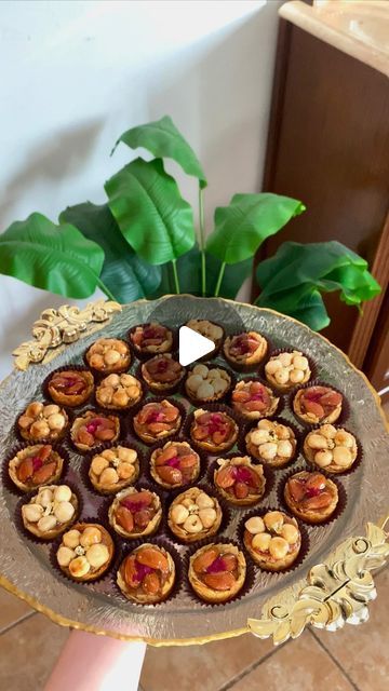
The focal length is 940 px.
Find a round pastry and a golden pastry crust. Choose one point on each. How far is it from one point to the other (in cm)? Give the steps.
Round pastry: at (85, 552), depth ≈ 67.9 cm
Golden pastry crust: at (272, 540), depth ≈ 68.5 cm
Offset across the image ≈ 13.5 cm
Depth offset = 68.5 - 67.9 = 0.6 cm
Distance = √(offset across the image² + depth offset²) = √(13.5² + 0.6²) = 13.5 cm
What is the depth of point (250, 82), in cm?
95.1
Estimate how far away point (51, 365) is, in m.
0.801
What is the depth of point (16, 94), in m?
0.824
